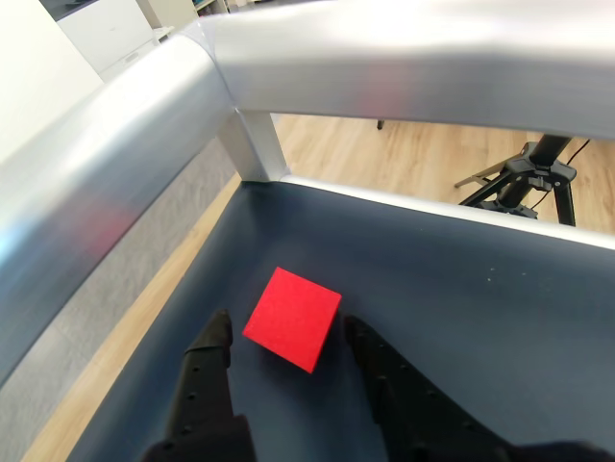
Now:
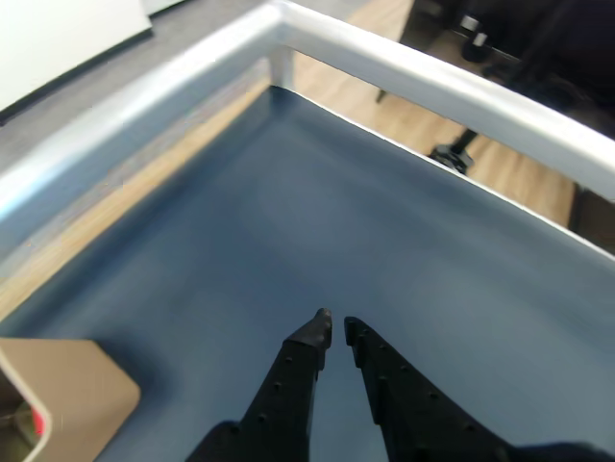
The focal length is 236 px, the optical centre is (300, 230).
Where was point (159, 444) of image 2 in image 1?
out of view
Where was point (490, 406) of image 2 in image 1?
out of view
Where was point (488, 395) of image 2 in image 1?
out of view
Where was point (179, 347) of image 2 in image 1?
out of view
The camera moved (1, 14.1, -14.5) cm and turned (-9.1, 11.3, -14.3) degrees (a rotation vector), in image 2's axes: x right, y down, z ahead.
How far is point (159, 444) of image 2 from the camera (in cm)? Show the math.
Match in image 1: out of view, so can't triangulate
Estimated depth ≈ 16.7 cm
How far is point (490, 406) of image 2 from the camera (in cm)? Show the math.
Match in image 1: out of view, so can't triangulate
Estimated depth ≈ 18.4 cm
